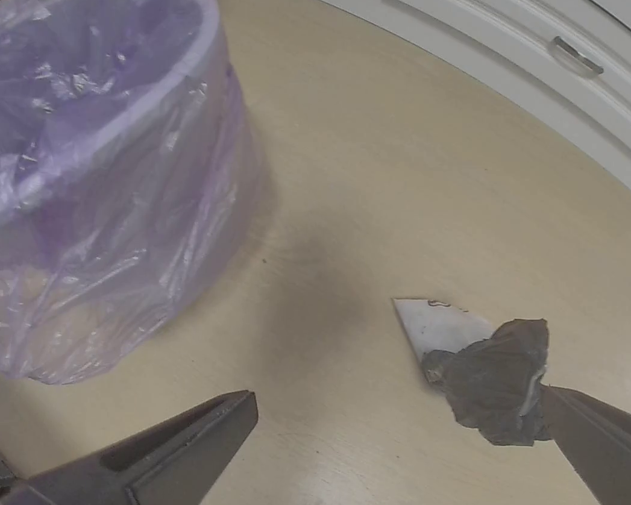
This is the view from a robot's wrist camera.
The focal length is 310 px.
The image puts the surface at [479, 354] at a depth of 20 cm.
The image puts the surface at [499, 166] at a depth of 45 cm.
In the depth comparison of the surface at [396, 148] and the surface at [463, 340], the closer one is the surface at [463, 340].
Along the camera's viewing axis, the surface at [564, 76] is 41 cm out.
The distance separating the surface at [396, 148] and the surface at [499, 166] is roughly 19 cm.
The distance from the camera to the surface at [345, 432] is 29 cm.
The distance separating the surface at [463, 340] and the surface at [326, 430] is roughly 16 cm.
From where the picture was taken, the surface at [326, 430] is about 29 cm away.
